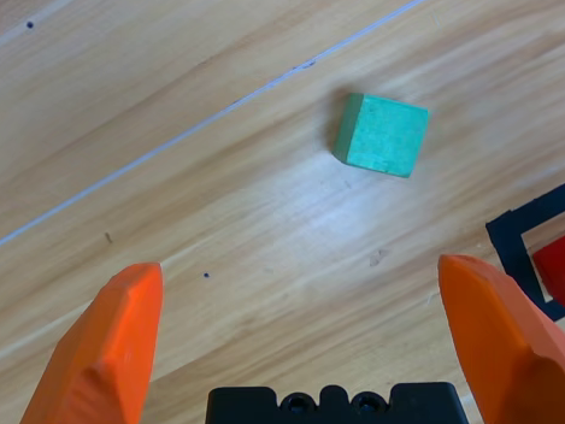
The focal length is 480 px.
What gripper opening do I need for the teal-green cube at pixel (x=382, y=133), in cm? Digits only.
4.8
